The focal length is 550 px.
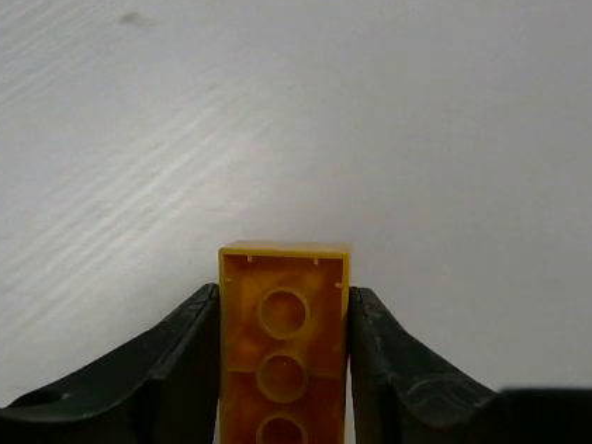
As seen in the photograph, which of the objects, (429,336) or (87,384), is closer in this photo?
(87,384)

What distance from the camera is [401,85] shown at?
0.21 meters

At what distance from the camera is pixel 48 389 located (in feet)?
0.26

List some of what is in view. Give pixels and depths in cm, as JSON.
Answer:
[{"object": "orange lego", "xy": [283, 378], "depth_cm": 13.3}]

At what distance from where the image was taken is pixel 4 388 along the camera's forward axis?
0.599 ft

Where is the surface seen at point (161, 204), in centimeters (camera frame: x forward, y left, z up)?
(19.6, 4.7, 0.6)

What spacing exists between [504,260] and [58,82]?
179 mm

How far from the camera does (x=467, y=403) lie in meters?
0.07

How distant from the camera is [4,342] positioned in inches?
7.22

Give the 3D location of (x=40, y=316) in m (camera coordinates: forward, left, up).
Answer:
(0.186, 0.086, -0.032)

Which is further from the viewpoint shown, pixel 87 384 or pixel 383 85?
pixel 383 85

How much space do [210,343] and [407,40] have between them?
14.9 cm

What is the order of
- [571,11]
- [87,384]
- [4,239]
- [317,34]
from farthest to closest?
[571,11], [317,34], [4,239], [87,384]

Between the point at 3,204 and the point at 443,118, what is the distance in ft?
0.54

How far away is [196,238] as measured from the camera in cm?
19.7

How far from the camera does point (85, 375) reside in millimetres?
86

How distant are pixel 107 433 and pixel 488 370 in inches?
7.20

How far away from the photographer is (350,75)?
211 millimetres
